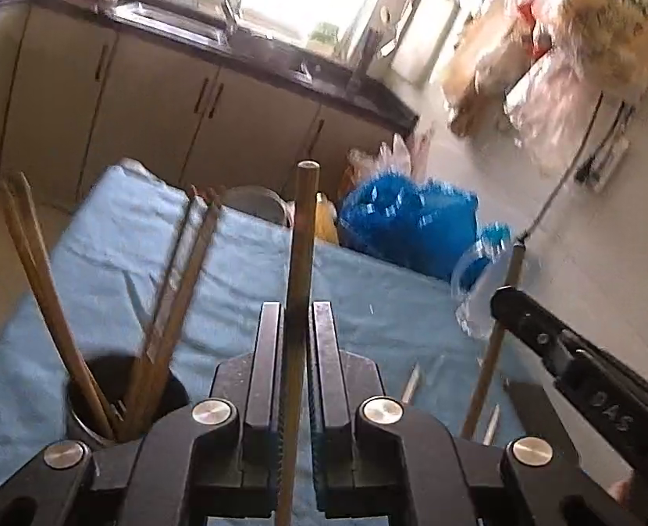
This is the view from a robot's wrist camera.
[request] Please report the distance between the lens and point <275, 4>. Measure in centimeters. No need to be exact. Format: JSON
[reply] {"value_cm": 192}
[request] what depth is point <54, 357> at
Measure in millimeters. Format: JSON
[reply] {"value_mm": 369}
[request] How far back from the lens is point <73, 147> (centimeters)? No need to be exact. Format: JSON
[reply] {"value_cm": 153}
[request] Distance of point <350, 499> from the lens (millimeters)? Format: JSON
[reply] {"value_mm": 71}
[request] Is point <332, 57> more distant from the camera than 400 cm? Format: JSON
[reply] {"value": false}
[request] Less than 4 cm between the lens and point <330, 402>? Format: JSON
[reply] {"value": false}
